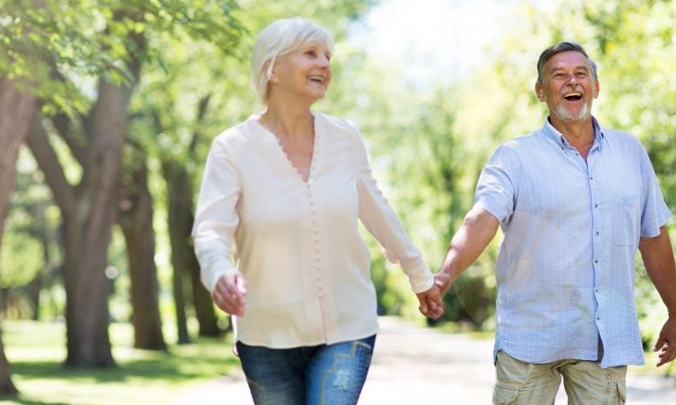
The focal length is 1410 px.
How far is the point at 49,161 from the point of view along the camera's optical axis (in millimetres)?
20866

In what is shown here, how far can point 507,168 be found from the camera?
17.9 ft

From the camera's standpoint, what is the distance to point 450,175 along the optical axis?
5397cm

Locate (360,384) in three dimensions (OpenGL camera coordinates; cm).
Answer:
(8, -62, -484)

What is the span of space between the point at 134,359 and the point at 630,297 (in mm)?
20810

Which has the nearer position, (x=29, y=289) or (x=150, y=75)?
(x=150, y=75)

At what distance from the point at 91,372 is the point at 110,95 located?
4.23 meters

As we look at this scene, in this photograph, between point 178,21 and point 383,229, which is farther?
point 178,21

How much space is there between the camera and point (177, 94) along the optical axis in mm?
28270

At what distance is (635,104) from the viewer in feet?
72.3

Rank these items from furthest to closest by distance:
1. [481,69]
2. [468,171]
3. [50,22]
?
[468,171]
[481,69]
[50,22]

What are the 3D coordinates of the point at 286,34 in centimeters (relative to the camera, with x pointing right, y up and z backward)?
(-18, 59, -492)

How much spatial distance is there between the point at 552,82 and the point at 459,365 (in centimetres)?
1972

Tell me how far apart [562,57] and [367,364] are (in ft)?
5.00

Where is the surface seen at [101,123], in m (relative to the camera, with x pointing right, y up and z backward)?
(-3.60, 1.20, -21.45)

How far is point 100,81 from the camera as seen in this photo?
21.8 meters

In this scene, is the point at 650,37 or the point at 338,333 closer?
the point at 338,333

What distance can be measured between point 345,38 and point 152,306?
743 centimetres

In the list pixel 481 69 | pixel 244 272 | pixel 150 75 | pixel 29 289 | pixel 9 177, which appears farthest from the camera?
pixel 29 289

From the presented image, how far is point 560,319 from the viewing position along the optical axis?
5.31 metres

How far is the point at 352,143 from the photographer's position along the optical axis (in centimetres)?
504

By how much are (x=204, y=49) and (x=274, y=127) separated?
2147 cm

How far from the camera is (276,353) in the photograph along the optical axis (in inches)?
189
